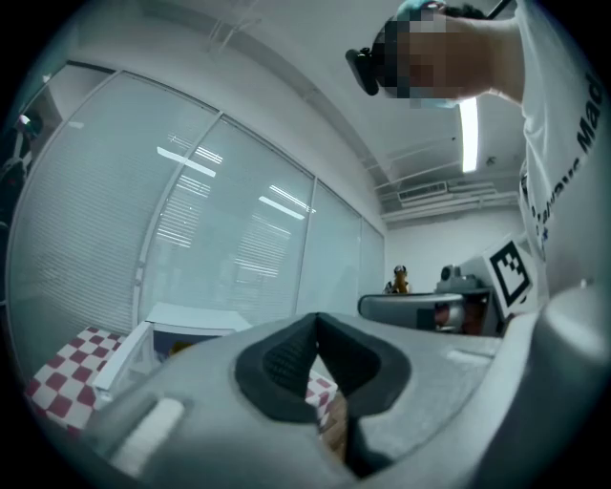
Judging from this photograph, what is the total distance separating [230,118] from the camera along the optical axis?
0.944m

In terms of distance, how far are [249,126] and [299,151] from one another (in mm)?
625

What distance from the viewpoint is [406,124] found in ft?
5.487

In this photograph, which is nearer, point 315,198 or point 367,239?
point 315,198

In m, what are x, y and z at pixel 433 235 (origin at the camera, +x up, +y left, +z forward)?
(0.186, -2.987, 2.802)

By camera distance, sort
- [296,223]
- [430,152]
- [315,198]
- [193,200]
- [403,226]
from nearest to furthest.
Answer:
[193,200]
[296,223]
[315,198]
[430,152]
[403,226]

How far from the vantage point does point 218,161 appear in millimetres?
898

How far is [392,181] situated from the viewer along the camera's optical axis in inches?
110.27

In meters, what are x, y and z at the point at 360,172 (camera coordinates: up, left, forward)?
(1.449, -1.054, 2.677)

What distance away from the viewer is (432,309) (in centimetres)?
9.7

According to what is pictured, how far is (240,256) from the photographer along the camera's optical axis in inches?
38.75

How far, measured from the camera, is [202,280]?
2.574 ft

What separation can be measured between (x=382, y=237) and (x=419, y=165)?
181.3 centimetres

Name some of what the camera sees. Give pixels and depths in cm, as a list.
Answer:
- microwave (190, 329): 44.8 cm

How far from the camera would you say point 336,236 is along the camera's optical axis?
1.870m

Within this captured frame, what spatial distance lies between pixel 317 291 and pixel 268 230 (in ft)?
2.767

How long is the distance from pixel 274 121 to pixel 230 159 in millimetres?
788

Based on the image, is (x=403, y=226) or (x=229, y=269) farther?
(x=403, y=226)
